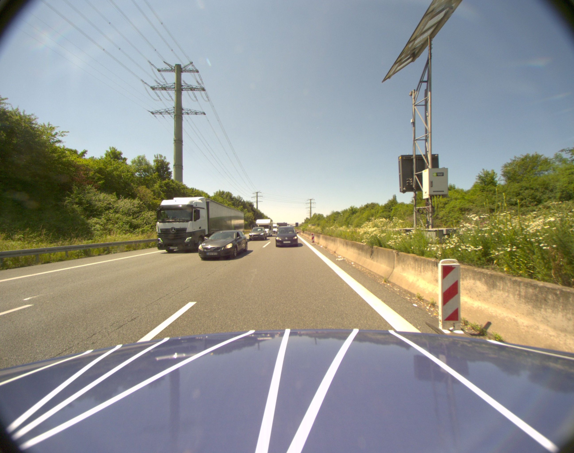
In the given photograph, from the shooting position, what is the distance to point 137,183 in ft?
104

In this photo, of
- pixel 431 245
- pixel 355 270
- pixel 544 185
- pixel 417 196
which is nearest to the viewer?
pixel 431 245

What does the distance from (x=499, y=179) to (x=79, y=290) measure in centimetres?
4588

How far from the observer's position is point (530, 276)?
8.67ft

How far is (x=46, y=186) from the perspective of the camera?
1570 centimetres

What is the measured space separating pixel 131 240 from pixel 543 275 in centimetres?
2190

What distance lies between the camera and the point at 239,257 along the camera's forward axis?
446 inches

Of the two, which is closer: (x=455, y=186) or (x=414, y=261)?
(x=414, y=261)

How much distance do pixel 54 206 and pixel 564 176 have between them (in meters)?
51.0

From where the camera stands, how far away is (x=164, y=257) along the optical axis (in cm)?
1232

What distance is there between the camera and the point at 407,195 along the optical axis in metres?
5.87

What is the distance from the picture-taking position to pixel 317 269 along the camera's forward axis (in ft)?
25.2

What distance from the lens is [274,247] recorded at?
659 inches

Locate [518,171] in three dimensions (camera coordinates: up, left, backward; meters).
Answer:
(8.00, -32.02, -28.02)

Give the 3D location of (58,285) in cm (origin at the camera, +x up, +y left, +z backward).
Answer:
(-181, 740, -651)

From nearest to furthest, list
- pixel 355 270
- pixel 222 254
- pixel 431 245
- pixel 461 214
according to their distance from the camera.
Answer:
pixel 431 245 < pixel 355 270 < pixel 222 254 < pixel 461 214

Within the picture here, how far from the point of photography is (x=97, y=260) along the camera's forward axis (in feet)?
39.5

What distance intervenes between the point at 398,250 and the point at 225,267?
6.80m

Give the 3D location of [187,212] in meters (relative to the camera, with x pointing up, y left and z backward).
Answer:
(1.25, 7.62, -15.21)

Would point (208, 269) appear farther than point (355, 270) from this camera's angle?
Yes

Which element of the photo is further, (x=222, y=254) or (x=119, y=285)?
(x=222, y=254)

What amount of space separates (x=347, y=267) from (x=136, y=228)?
23.7m

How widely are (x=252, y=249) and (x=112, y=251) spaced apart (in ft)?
34.0
